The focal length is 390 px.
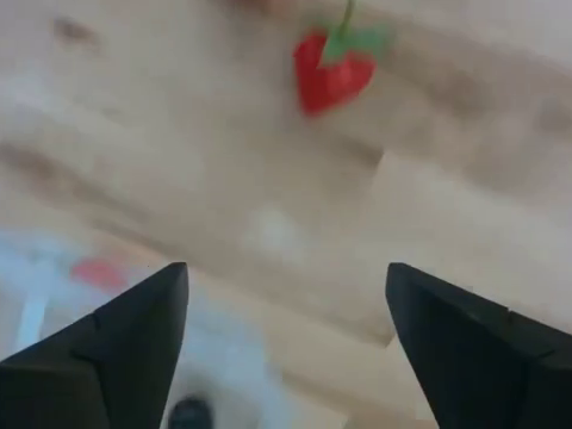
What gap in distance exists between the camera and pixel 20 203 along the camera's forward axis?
0.190 metres

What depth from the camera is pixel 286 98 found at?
0.175 metres

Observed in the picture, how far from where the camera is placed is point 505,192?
17.9cm

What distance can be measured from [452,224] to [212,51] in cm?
13.5

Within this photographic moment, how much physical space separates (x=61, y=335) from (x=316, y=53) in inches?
4.88

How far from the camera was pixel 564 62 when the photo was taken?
0.167 meters

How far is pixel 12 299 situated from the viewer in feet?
0.659

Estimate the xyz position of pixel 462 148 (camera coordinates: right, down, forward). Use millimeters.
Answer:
(78, -29, 176)

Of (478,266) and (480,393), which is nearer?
(480,393)

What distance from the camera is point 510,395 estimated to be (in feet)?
0.219

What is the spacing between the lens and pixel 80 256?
194 millimetres

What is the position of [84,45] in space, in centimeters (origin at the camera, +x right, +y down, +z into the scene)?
(-9.4, -7.9, 17.4)

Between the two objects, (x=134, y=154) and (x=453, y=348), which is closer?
(x=453, y=348)

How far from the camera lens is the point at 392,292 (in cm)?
10.7

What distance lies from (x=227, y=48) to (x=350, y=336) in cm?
15.0

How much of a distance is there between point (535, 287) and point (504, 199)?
0.150ft
